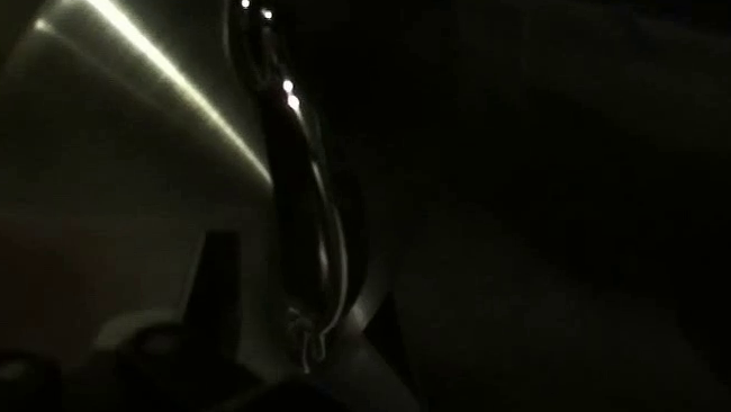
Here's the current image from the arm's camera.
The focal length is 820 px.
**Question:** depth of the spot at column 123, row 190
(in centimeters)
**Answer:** The camera is 18.4 cm from the spot at column 123, row 190.

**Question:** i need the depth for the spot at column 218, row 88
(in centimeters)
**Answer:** About 19.2 cm.

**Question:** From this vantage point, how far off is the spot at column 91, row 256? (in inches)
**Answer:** 7.3 in.

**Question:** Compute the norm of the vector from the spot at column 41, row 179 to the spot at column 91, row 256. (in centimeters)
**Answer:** It comes to 2.3 cm.

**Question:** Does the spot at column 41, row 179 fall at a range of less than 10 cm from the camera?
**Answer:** no

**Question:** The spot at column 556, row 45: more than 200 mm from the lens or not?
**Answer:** yes

